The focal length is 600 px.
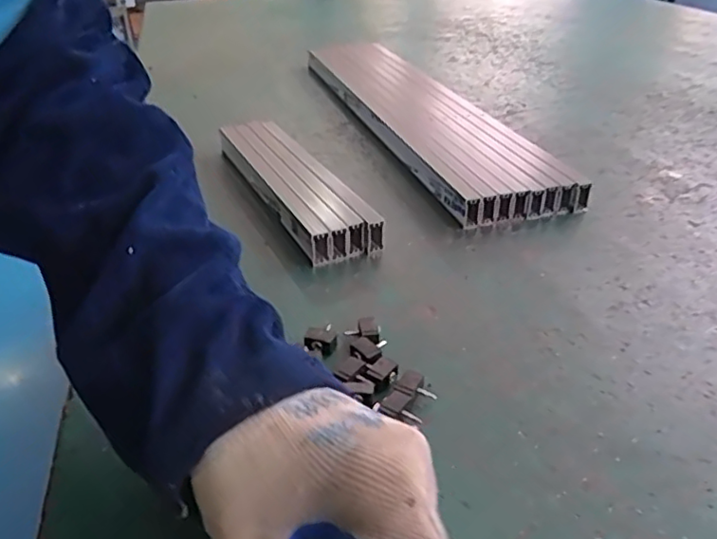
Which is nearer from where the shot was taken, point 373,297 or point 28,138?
point 28,138

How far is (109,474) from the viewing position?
30.9cm

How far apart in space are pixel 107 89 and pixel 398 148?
409 millimetres

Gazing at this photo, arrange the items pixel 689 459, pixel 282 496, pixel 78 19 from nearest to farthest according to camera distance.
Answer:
pixel 282 496, pixel 78 19, pixel 689 459

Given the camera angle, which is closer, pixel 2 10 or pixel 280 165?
pixel 2 10

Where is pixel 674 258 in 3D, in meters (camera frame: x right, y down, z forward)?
(0.253, -0.009, 0.476)

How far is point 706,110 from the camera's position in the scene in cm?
78.6

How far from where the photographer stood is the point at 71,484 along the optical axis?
303 mm

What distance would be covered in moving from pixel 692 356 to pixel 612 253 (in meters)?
0.129

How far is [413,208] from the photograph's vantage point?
56.1 cm

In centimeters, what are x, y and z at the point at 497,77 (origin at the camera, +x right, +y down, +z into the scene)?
(21.6, -29.8, 92.5)

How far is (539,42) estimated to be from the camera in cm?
110.5

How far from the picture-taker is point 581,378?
36.2cm

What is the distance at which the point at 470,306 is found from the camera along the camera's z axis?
1.407ft

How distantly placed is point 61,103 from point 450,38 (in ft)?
3.253

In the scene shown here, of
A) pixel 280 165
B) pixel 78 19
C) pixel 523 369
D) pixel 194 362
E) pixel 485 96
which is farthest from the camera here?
pixel 485 96

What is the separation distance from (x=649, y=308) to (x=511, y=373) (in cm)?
12.6

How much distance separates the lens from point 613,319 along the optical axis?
413 mm

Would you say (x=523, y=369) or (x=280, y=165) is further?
(x=280, y=165)

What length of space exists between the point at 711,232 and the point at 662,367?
0.205 metres

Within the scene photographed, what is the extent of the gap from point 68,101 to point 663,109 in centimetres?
78.3

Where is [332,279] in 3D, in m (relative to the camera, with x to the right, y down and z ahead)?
(-0.020, 0.008, 0.466)

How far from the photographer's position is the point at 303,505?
0.185 m
